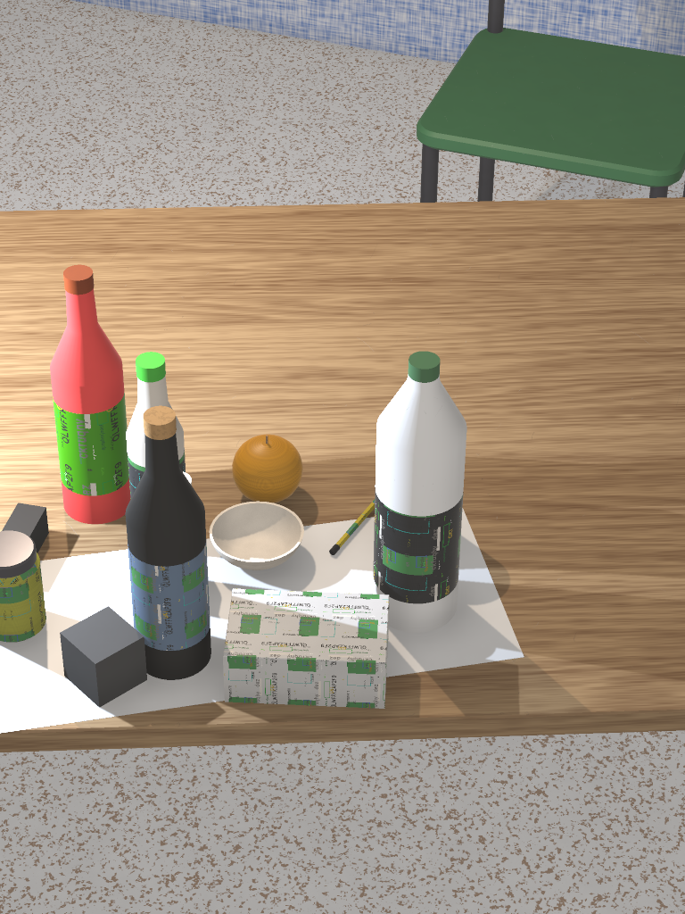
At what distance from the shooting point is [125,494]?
219.0 cm

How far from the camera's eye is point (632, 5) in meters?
4.219

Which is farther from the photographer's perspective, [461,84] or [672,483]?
[461,84]

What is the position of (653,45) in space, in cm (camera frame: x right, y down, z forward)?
(66.1, -87.6, 425.5)

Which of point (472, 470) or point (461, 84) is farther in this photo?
point (461, 84)

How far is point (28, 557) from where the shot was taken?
6.523 ft

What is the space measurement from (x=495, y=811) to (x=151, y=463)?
103.3 centimetres

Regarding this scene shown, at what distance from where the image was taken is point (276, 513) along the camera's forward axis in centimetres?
217.0

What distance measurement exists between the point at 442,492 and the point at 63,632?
0.397 meters

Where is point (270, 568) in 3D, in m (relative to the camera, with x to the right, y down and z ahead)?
(-0.076, 0.118, 2.120)

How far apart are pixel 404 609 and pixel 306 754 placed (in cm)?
79.1

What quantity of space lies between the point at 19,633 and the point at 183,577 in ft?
0.700

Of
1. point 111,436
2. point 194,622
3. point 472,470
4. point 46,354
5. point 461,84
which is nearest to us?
point 194,622

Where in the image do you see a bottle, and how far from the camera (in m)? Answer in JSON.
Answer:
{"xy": [419, 500], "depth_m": 1.949}

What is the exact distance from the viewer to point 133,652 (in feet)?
6.442

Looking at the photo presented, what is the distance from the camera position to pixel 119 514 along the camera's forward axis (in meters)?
2.197

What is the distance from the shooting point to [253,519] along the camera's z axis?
7.134 feet

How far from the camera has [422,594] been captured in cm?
202.5
